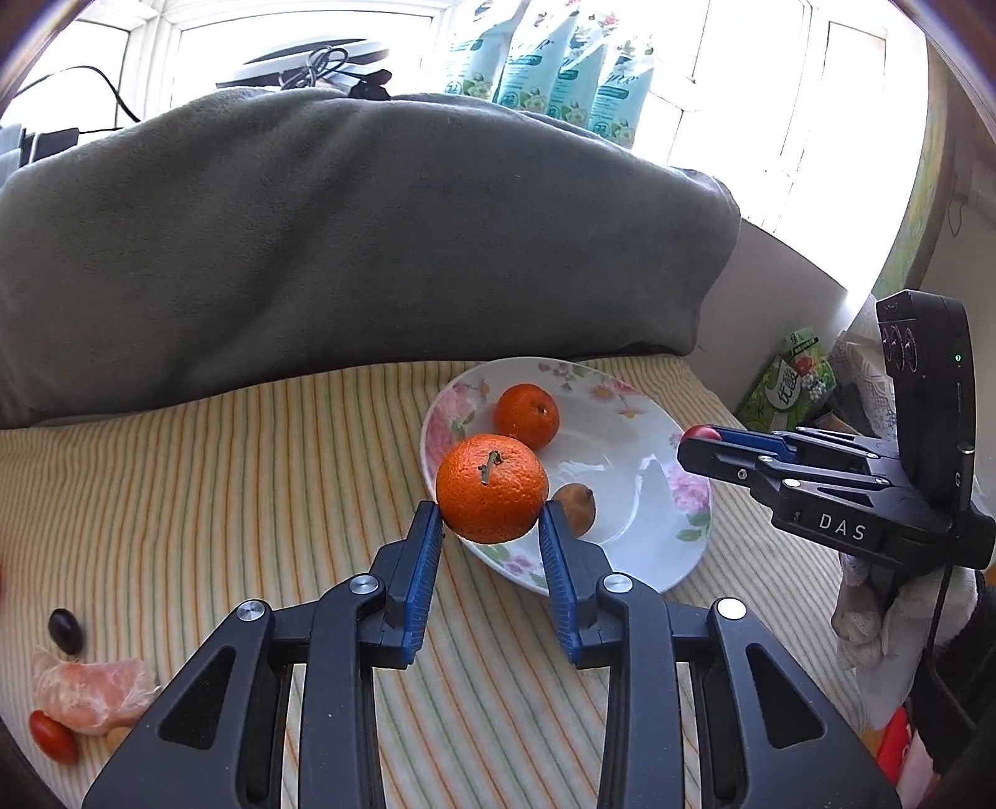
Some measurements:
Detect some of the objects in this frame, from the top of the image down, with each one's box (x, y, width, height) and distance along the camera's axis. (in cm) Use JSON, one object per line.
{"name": "gray blanket", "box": [0, 90, 740, 338], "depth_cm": 14.9}
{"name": "green snack package", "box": [736, 327, 100, 105], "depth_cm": 50.9}
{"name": "white floral plate", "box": [420, 358, 291, 236], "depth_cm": 20.4}
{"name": "red cherry tomato", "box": [681, 425, 40, 16], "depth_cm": 17.7}

